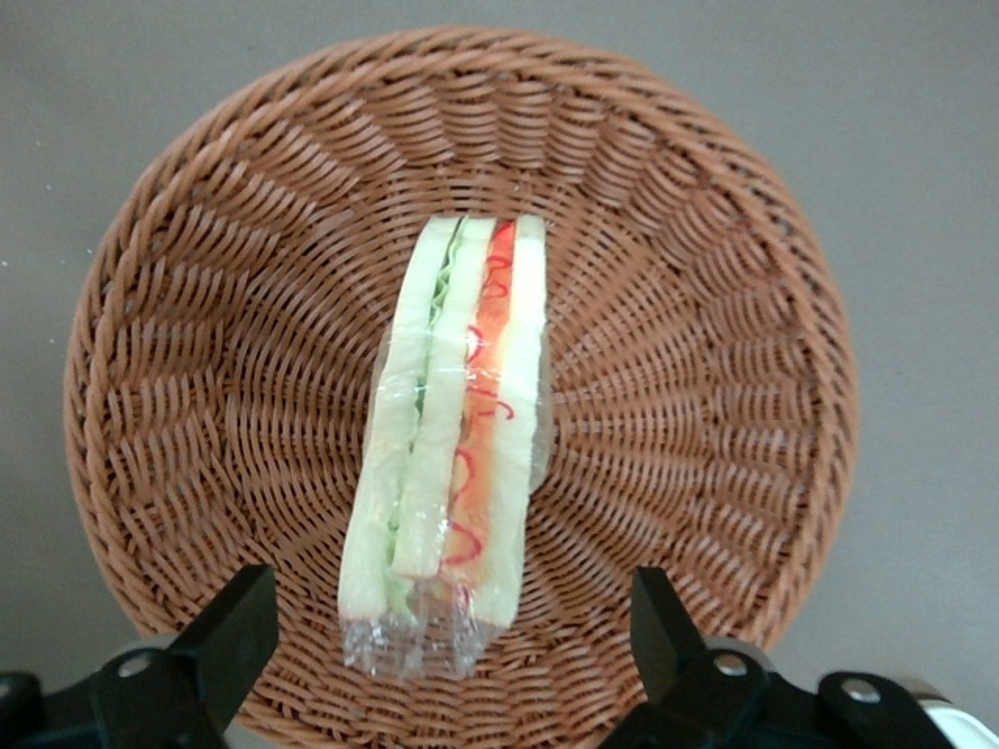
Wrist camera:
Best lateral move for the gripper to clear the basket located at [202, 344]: right.
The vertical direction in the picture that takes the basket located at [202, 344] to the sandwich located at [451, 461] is down.
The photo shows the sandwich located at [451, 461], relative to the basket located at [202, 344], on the right.
